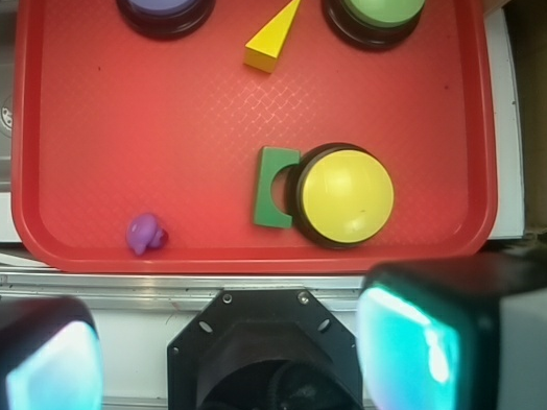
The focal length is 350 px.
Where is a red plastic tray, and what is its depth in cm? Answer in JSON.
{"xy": [73, 148], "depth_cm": 29.5}
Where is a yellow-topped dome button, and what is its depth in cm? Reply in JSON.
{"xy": [343, 195], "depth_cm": 26.2}
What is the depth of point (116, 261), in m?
0.276
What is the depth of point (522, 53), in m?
0.290
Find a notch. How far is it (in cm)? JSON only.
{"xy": [276, 189], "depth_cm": 28.4}
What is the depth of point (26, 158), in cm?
28.2
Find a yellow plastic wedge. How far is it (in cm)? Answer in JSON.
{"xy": [272, 35], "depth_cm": 27.1}
